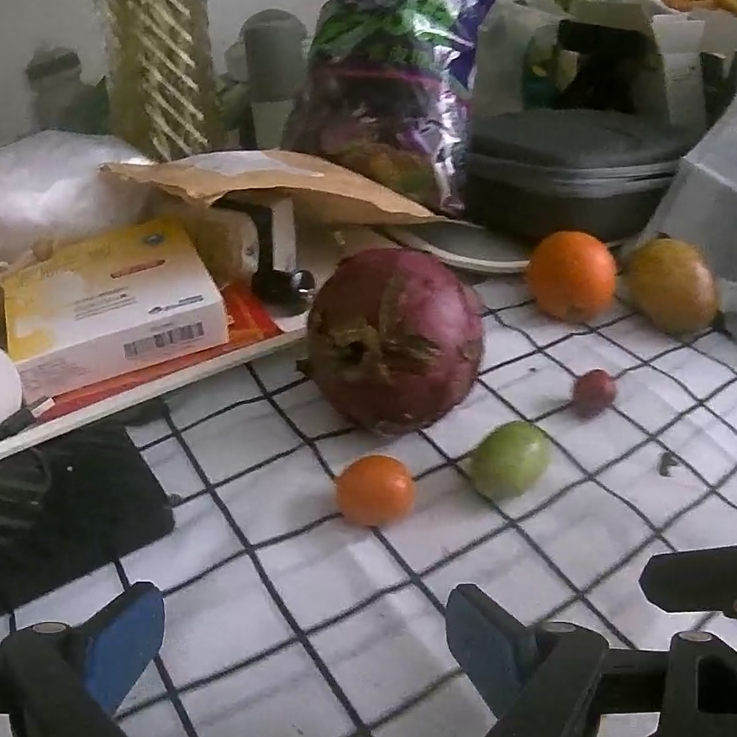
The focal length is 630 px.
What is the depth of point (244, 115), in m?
0.67
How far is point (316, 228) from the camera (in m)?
0.40
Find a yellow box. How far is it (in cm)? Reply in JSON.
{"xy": [118, 297], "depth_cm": 30.0}
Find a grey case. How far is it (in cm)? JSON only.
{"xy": [572, 171], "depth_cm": 32.5}
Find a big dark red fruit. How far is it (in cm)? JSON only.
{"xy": [397, 339], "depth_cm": 22.5}
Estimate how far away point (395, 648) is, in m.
0.20
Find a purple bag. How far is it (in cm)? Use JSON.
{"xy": [387, 78], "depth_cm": 33.9}
